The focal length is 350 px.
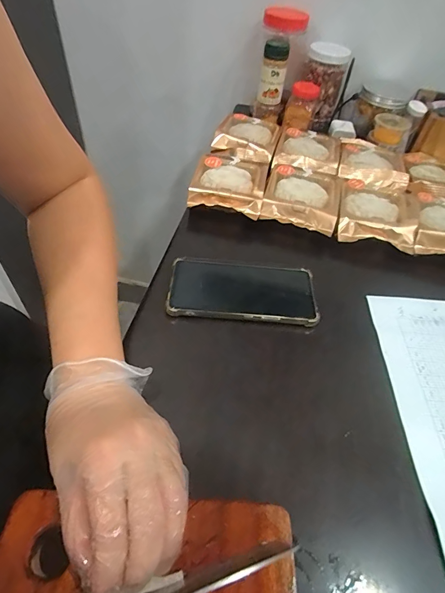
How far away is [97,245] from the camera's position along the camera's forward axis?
323mm

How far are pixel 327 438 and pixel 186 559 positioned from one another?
0.467 ft

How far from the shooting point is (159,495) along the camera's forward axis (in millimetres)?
200

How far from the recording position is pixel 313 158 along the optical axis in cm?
54.1

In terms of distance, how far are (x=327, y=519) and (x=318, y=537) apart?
0.014 m

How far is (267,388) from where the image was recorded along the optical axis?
0.323 meters

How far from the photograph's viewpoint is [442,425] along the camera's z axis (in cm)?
31.3

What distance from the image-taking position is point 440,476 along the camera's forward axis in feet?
0.943

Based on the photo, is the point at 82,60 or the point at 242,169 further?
the point at 82,60

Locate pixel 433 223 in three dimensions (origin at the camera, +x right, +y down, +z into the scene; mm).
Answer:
(271, -93, 449)

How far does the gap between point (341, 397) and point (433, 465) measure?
87 millimetres

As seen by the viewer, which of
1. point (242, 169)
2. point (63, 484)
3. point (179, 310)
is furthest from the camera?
point (242, 169)

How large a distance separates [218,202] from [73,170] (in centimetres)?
19.2

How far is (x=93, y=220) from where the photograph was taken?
1.086 feet

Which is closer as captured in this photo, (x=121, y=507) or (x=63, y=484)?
(x=121, y=507)

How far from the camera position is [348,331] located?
0.375m

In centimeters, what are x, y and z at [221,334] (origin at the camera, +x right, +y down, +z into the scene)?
(-0.1, 3.9, 35.8)

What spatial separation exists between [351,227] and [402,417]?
23.5cm

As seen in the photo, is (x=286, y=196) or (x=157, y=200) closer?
(x=286, y=196)

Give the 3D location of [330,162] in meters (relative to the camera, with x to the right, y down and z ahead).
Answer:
(0.166, -0.207, 0.542)

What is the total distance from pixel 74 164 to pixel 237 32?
0.497 meters

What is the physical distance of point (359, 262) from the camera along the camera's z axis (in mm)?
449

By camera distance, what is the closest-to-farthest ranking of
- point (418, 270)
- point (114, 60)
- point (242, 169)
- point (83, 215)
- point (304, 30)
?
point (83, 215) → point (418, 270) → point (242, 169) → point (304, 30) → point (114, 60)
